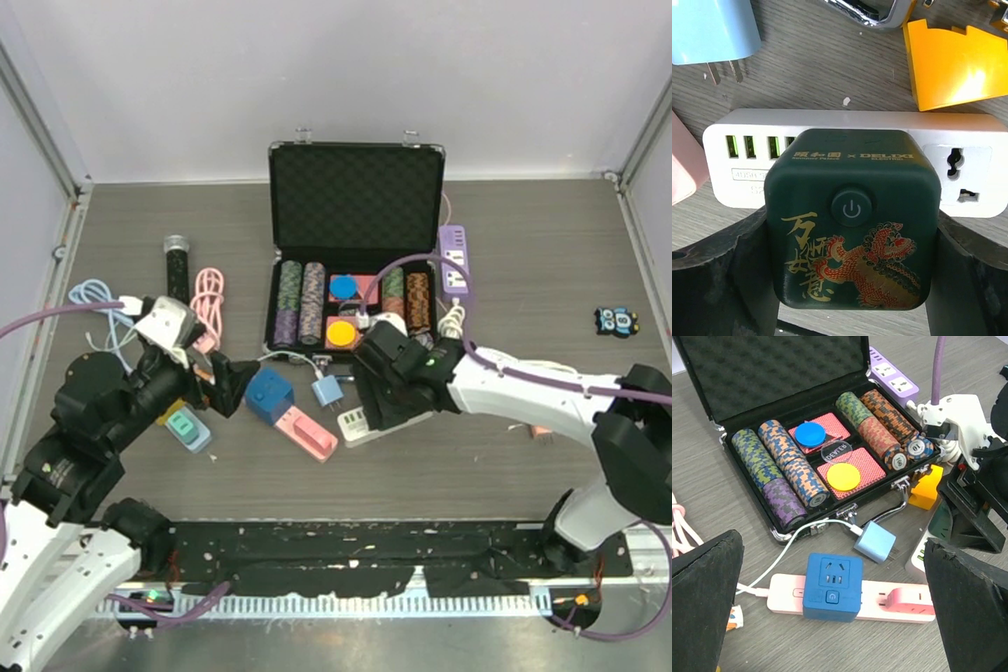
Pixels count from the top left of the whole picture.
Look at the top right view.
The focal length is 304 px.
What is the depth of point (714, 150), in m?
0.15
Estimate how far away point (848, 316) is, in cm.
24.4
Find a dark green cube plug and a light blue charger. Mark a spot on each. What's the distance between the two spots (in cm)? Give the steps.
Dark green cube plug: pixel (851, 231), depth: about 9.7 cm
Light blue charger: pixel (701, 28), depth: about 13.0 cm
Difference in the image plane: about 10.4 cm
Depth difference = 13.0 - 9.7 = 3.3 cm
Distance = sqrt(difference in the image plane^2 + depth difference^2) = sqrt(10.4^2 + 3.3^2) = 10.9 cm
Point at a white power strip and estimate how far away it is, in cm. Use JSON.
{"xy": [974, 165], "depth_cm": 15.1}
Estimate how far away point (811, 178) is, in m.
0.09
